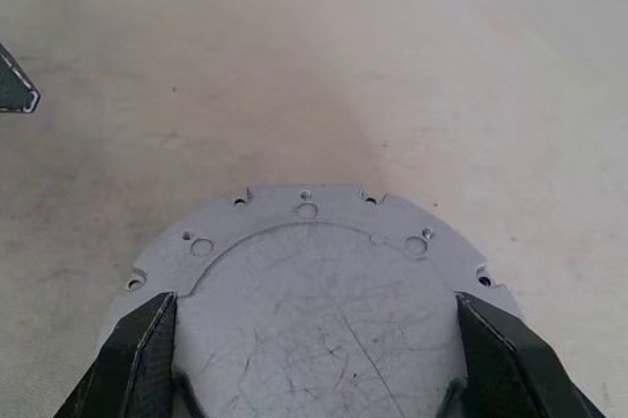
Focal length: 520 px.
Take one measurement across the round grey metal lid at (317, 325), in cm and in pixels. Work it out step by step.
Physical size ≈ 6.6 cm
Opposite edges: (181, 221), (435, 416)
Size in the image = √((435 − 181)² + (416 − 221)²) = 320 px
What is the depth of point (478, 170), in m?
0.164
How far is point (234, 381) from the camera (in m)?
0.093
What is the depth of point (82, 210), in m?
0.150
